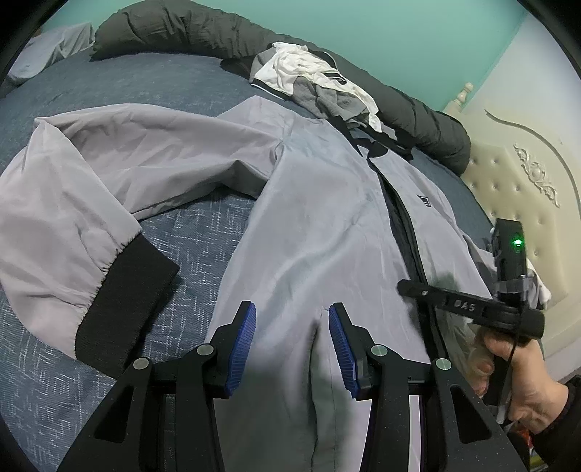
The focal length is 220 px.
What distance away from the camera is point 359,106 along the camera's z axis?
21.14 inches

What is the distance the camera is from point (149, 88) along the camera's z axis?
0.27 metres

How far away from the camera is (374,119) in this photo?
646 millimetres

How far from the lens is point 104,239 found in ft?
0.32

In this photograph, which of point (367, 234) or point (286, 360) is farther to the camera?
point (367, 234)

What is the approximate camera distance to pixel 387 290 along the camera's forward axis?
22.3 centimetres

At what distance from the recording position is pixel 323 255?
0.19 metres

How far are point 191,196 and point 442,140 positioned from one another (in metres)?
1.08

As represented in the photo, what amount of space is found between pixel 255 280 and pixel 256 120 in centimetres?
22.5

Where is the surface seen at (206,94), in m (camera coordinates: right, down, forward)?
(-0.160, -0.288, 0.328)

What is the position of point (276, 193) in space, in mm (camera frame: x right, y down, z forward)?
(-12, -43, 174)

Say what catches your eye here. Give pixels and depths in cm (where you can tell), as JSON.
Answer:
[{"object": "grey jacket", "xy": [326, 232], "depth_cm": 20.4}, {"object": "blue-grey bedspread", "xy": [181, 232], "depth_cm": 16.6}, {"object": "cream tufted headboard", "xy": [508, 203]}]

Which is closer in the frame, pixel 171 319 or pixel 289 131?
pixel 171 319

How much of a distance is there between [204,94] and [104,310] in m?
0.41

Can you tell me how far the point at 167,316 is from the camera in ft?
0.43

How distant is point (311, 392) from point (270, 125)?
0.30 meters

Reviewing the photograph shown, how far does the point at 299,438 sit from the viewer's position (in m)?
0.11

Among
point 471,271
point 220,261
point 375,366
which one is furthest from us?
point 471,271
